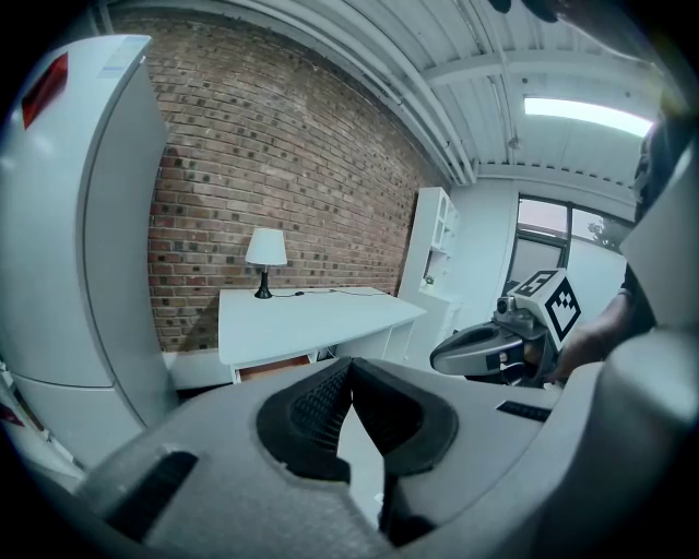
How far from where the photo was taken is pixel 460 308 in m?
2.144

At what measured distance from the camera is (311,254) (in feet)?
3.714

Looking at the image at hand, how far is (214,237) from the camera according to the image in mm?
715

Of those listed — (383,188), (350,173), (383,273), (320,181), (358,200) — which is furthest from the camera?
(383,273)

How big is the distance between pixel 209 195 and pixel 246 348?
2.519ft

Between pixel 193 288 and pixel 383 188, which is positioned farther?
pixel 383 188

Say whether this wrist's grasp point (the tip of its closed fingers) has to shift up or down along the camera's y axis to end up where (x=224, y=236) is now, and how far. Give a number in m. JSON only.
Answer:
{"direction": "up", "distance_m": 0.268}

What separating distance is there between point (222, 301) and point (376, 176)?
1472 mm

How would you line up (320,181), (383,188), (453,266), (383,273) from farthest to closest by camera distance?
(453,266), (383,273), (383,188), (320,181)

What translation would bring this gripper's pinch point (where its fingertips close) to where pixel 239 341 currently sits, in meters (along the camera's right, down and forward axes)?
(-0.357, 0.155, 0.347)

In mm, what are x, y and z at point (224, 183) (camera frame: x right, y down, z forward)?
(-639, -479, 669)

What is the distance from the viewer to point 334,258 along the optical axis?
126.8cm

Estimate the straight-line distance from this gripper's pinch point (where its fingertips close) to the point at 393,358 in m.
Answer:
1.376

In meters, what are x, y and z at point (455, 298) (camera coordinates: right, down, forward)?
(1.215, 0.250, 1.666)

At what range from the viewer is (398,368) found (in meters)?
0.083

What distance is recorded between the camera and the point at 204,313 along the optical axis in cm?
75.7

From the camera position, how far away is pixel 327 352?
1.314 metres

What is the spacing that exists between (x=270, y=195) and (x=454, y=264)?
2.752 metres

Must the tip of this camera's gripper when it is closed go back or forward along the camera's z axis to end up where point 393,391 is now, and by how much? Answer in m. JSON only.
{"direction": "back", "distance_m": 0.048}

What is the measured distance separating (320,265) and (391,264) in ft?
2.962

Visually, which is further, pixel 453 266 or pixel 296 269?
pixel 453 266

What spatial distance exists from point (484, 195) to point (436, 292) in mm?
1955

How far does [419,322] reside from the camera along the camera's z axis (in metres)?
1.692

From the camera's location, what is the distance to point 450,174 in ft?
7.270

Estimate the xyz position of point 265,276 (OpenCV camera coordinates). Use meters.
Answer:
(-0.442, 0.001, 0.835)

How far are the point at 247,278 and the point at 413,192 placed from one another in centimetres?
189.6
